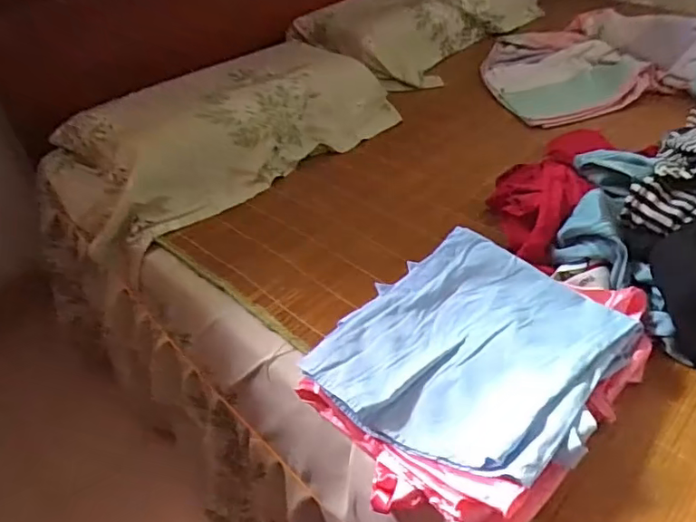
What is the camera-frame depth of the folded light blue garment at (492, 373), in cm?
56.2
